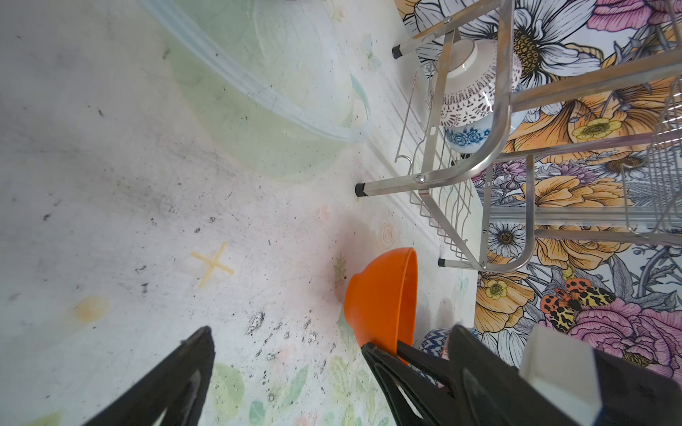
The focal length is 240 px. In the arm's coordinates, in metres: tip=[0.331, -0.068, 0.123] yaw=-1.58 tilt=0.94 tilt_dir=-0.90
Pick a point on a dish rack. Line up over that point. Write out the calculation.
Dish rack: at (439, 185)
Where the gripper would land: (213, 289)
Offset right in the image ≈ 0.166 m
Offset up in the image ≈ 0.078 m
Image right, in the arm's axes = (cos(yaw), sin(yaw)) = (cos(-1.58), sin(-1.58)) = (-0.009, -1.000)
Image up, in the arm's axes = (-sin(yaw), cos(yaw)) = (1.000, -0.009)
Move = offset right · image right + offset up · image up = 0.166 · (-0.009, -1.000) + 0.078 · (1.000, -0.009) = (0.077, -0.167) m
New position = tip + move = (0.331, -0.068) + (0.077, -0.167) = (0.408, -0.235) m
Length of the move = √(0.077² + (-0.167)²) = 0.184 m
Already lined up (within 0.02 m)? 0.184 ≥ 0.02, so no
